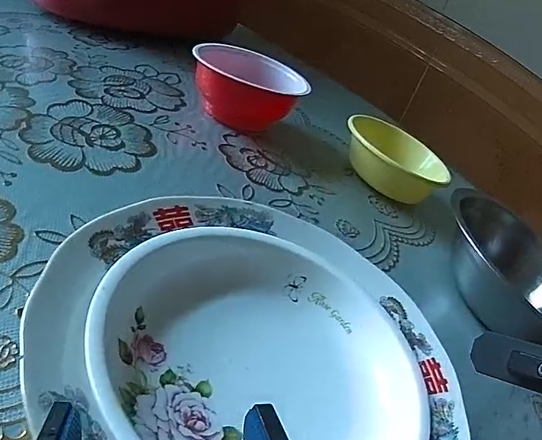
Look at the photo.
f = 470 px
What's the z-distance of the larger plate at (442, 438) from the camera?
7.4 in
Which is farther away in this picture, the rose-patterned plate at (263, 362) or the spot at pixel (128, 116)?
the spot at pixel (128, 116)
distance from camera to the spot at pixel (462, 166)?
50.3 in
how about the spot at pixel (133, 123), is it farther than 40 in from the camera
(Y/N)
N
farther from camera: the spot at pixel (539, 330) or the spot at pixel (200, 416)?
the spot at pixel (539, 330)
